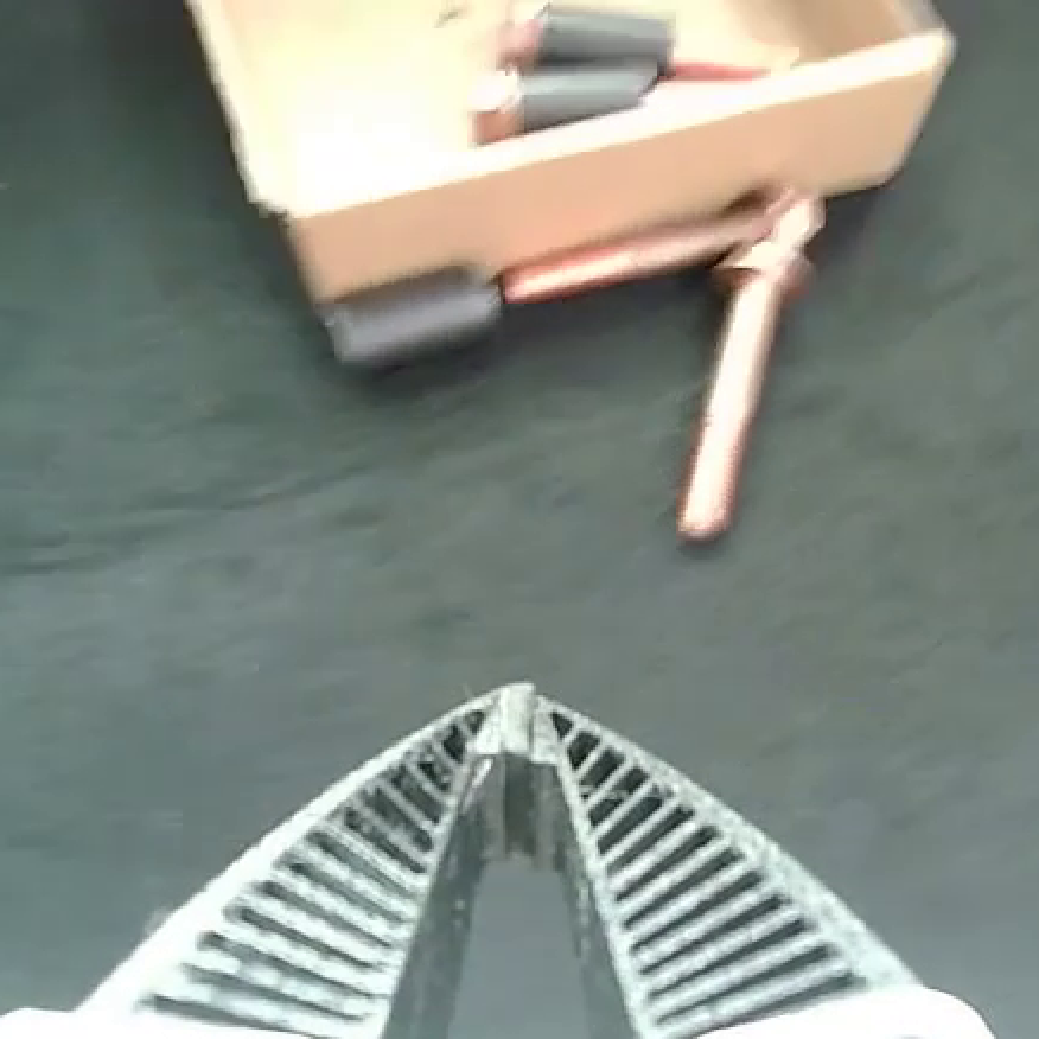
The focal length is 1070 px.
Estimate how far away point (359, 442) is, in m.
0.23
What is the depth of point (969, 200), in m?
0.25
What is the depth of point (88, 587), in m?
0.21
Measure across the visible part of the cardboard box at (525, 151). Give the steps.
Real size ≈ 14.5 cm
Edge pixels: (236, 151), (904, 151)
Size in the image = 904 - 236 = 668 px
